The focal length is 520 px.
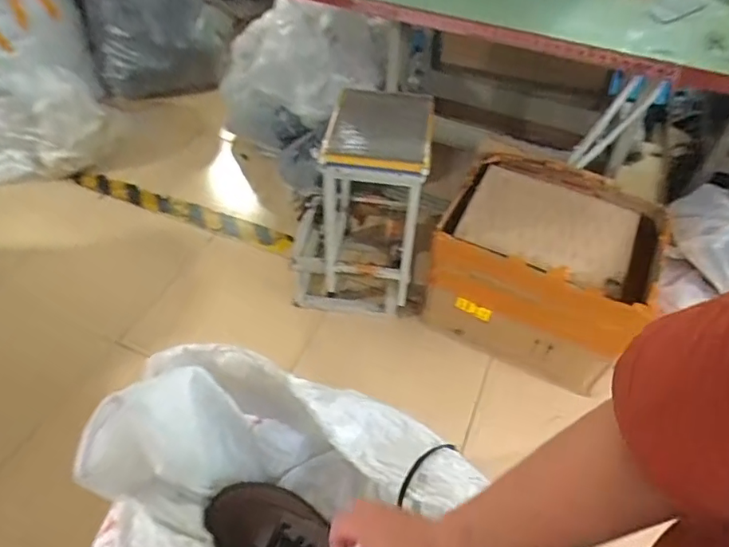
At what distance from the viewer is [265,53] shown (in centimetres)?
163.8

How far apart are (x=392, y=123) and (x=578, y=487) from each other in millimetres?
1074

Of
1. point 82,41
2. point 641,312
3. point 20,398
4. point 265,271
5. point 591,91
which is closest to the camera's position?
point 641,312

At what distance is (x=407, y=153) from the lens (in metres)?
1.173

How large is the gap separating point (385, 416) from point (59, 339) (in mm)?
1004

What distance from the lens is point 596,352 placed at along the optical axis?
127.6cm

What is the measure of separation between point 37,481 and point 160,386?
2.539 ft

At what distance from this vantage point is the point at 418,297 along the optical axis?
157.0 centimetres

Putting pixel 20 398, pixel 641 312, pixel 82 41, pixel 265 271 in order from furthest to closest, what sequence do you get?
1. pixel 82 41
2. pixel 265 271
3. pixel 20 398
4. pixel 641 312

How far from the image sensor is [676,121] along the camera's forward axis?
2017 millimetres

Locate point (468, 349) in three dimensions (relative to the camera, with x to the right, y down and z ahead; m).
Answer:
(0.307, 0.225, 1.528)

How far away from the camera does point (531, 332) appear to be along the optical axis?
1.335 m

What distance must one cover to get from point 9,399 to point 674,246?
5.770 feet

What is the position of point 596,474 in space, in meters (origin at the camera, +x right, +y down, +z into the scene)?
(0.176, 0.153, 0.393)

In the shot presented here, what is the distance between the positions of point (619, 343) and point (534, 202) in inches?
16.25

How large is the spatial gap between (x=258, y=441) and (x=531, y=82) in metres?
1.663

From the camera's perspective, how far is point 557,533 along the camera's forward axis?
1.315 ft

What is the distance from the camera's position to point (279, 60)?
5.319 ft

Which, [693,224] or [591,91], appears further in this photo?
[591,91]

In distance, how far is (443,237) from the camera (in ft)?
4.203

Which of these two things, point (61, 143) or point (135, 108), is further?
point (135, 108)

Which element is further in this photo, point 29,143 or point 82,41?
point 82,41

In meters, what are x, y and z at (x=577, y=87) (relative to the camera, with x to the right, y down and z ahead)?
(0.833, -0.727, 2.019)
